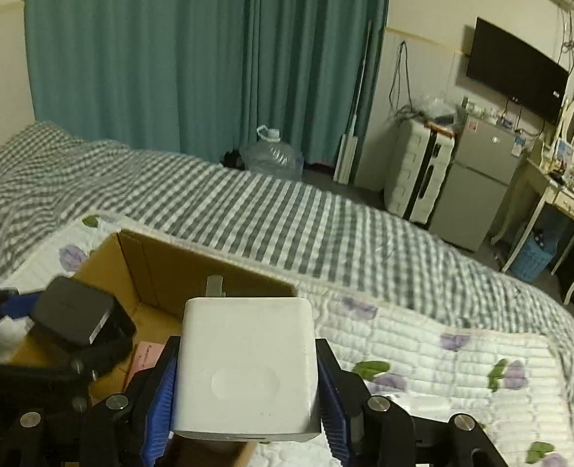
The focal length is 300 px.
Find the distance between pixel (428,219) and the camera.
Approx. 1724 mm

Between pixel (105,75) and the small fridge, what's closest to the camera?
Pixel (105,75)

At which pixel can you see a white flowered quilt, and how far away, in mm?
(445,387), 293 mm

